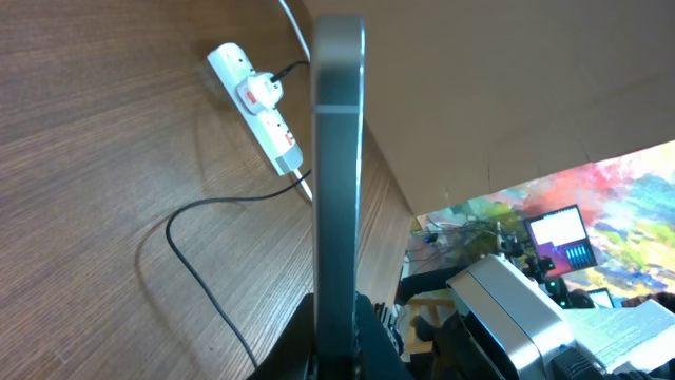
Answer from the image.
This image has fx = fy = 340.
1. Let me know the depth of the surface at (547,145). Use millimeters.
about 775 mm
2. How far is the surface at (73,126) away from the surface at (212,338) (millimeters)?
about 245 mm
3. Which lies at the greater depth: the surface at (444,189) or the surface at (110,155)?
the surface at (444,189)
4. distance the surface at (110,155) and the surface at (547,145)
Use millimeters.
about 833 mm
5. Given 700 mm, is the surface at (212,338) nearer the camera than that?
yes
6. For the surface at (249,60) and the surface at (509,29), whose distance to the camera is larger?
the surface at (509,29)
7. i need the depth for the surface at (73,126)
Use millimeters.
about 306 mm
